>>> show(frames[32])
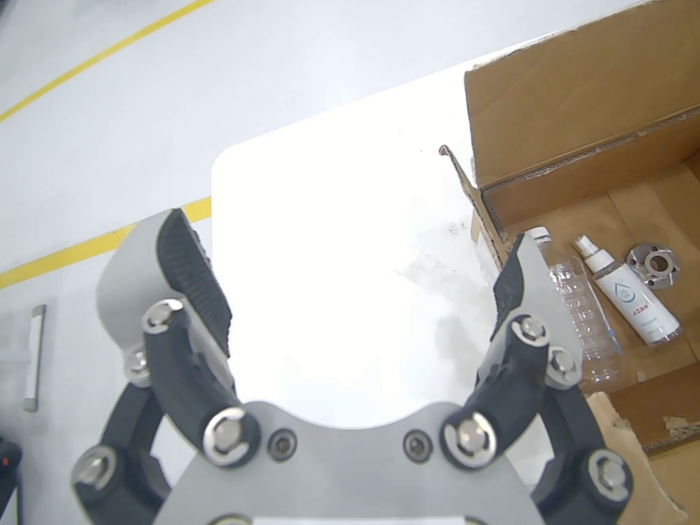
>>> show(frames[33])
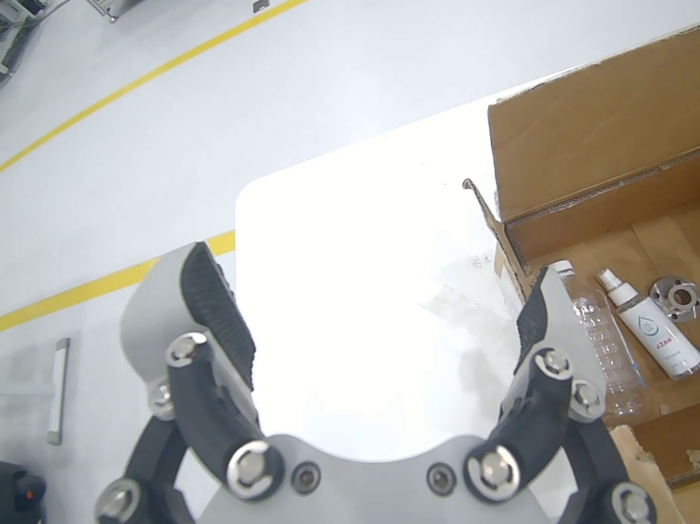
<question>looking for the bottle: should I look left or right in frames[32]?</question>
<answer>right</answer>
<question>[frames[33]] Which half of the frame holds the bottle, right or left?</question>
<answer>right</answer>
